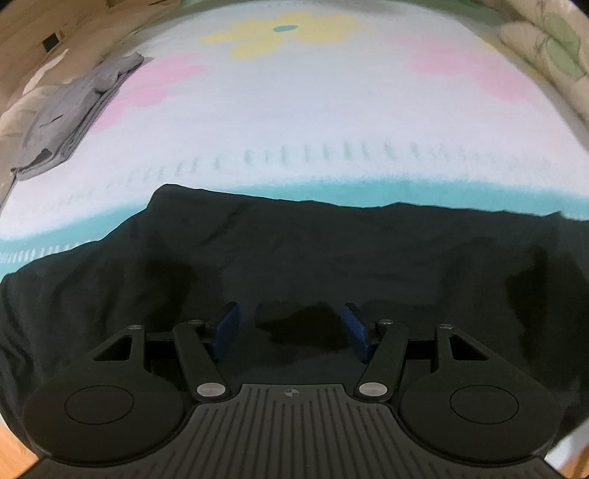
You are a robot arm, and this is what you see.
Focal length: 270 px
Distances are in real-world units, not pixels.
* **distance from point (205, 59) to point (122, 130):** 20 cm
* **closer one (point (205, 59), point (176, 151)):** Point (176, 151)
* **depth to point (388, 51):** 36 cm
